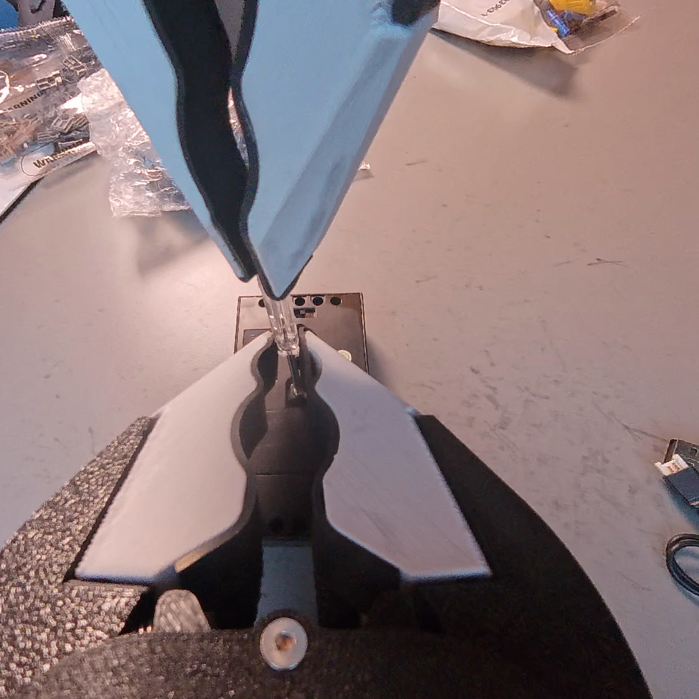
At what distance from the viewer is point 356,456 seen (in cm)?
8.5

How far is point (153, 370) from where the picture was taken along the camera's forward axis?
189 mm

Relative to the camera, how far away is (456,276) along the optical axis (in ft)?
0.758

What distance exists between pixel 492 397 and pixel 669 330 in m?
0.095

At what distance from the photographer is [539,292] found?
0.750 feet

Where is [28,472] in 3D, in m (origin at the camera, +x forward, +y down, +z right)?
(0.158, 0.054, -0.139)

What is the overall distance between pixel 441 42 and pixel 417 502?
38.6 centimetres

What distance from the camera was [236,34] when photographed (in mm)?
89

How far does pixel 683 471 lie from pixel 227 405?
6.88 inches

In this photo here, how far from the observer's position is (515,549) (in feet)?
0.228

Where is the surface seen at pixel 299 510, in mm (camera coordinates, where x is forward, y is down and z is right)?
(151, 62, -20)

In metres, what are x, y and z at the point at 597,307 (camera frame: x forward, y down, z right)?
(0.226, -0.018, 0.119)

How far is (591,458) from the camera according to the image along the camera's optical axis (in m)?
0.183

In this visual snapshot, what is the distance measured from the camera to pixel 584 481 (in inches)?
6.98

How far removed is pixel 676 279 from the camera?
237 mm
